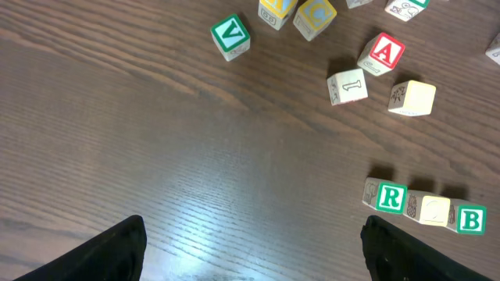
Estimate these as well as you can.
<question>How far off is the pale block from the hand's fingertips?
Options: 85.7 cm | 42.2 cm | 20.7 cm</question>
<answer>20.7 cm</answer>
